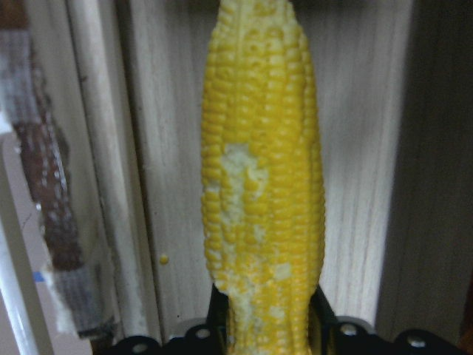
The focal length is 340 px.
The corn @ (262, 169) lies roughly 8 cm from the fingertips.
